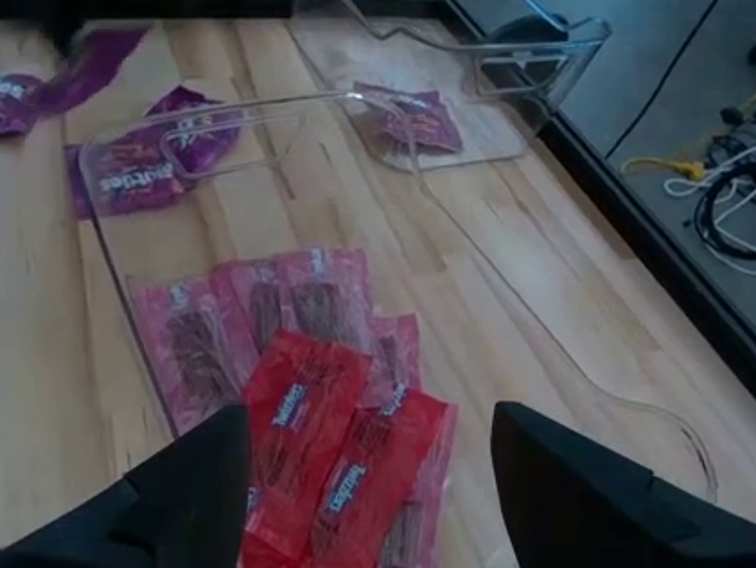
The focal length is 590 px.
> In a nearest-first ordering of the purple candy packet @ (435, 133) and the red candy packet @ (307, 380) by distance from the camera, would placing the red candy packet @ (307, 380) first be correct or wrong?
Correct
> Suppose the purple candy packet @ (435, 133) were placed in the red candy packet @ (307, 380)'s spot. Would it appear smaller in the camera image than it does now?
No
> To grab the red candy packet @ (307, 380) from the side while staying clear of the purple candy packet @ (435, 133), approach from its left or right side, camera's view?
Left
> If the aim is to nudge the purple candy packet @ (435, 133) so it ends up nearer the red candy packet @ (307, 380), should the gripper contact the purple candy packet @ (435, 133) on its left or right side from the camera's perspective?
Right
